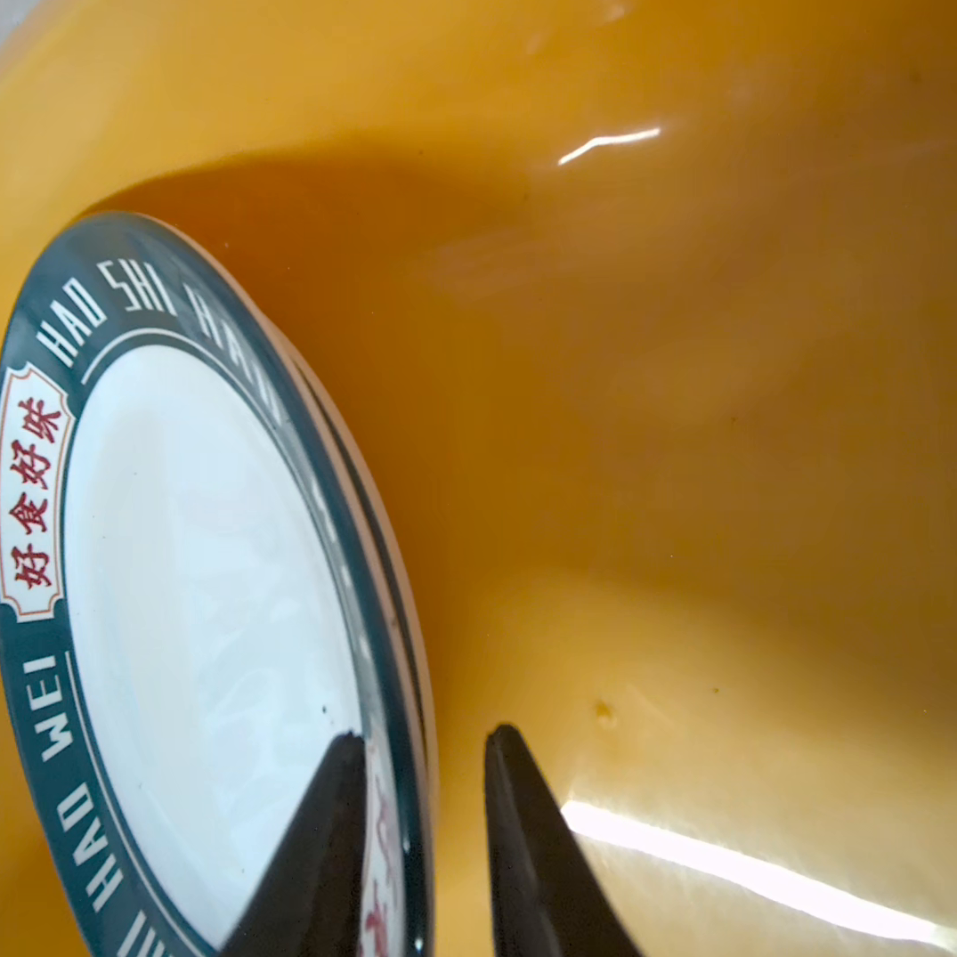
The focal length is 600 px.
Prompt: in the photo, which way should the gripper shift sideways to get out of the way of the plate @ <199, 592>?
Response: Right

Prompt: Which way must the plate @ <199, 592> move to reach the yellow bin @ <769, 247>, left or right?
Response: Right

Prompt: In camera depth, does carrying the yellow bin @ <769, 247> to the plate @ <199, 592> take it farther from the lens or closer to the lens?
Response: Farther

Prompt: To reach the plate @ <199, 592> in this image, which way should the yellow bin @ <769, 247> go vertically?
Response: Down

